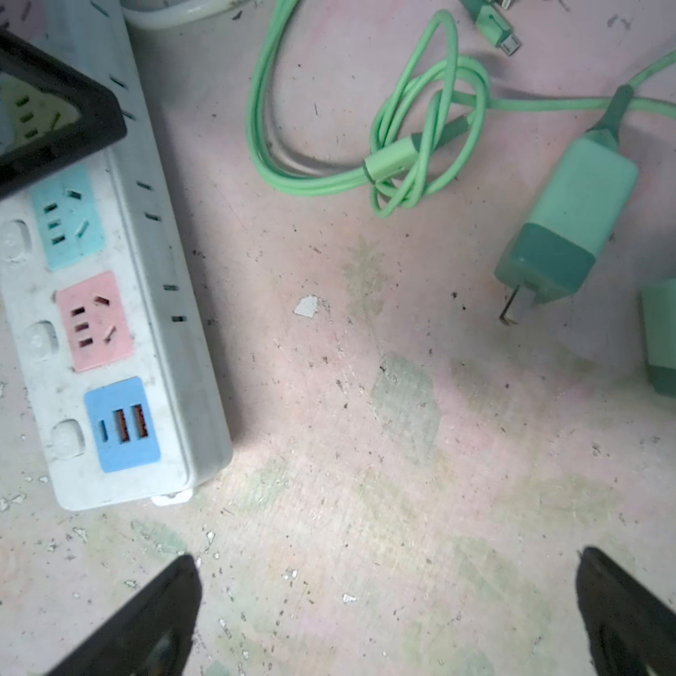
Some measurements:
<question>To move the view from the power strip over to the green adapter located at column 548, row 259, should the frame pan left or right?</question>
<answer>Right</answer>
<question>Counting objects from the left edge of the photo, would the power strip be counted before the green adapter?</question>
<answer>Yes</answer>
